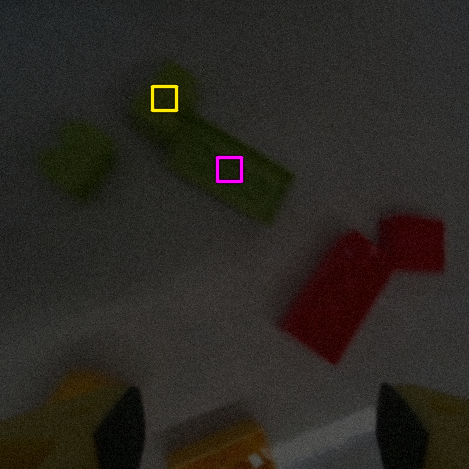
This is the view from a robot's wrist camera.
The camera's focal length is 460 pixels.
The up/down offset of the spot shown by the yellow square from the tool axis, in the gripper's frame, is 4 centimetres up.
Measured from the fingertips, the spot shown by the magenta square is 17 centimetres away.
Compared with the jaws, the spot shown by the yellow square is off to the left.
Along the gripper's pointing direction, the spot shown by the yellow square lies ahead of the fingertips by 15 centimetres.
